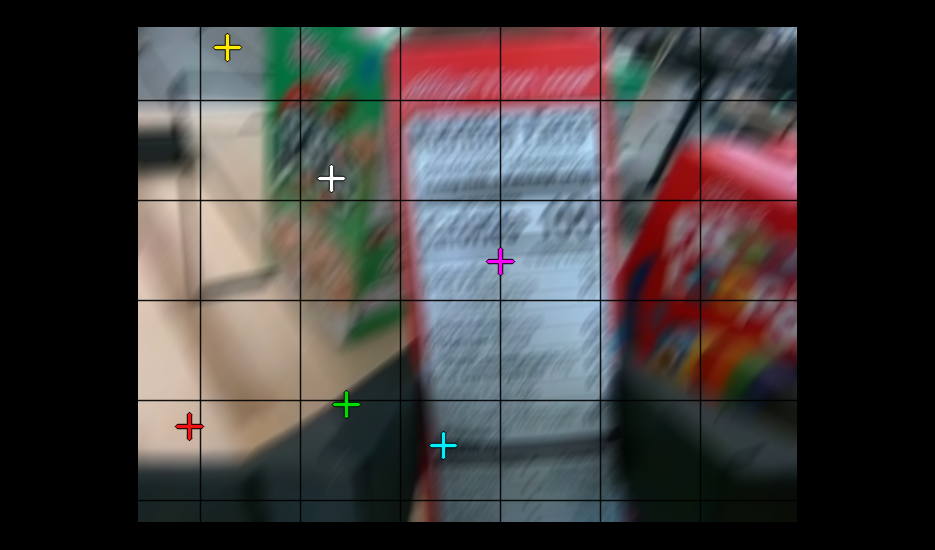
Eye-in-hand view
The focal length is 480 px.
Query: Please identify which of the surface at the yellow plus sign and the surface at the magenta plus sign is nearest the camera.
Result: the surface at the magenta plus sign
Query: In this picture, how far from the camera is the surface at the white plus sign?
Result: 17.8 cm
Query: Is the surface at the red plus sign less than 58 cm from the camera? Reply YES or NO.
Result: YES
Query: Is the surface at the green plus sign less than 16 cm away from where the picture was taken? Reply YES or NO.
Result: YES
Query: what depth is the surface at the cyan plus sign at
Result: 9.2 cm
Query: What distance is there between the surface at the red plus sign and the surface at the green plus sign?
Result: 30.5 cm
